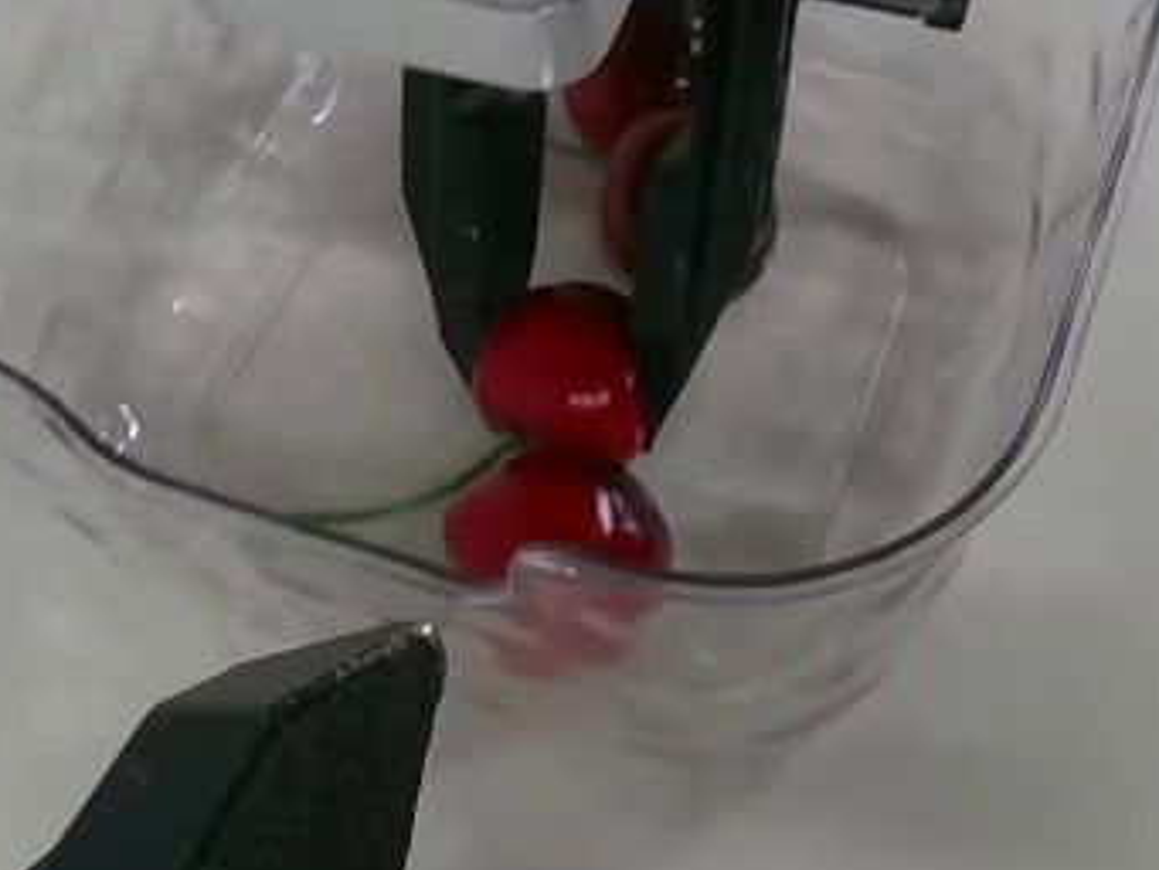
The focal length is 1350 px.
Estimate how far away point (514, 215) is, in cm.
21.0
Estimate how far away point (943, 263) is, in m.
0.246
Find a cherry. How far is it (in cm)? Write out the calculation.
Position in the image: (555, 365)
Edges: (474, 375), (633, 375)
Apparent size = 633 - 474 = 159 px
Actual size ≈ 2.6 cm
Depth = focal length × actual size / apparent size = 1350 × 2.6 / 159 = 22.1 cm
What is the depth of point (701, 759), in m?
0.197
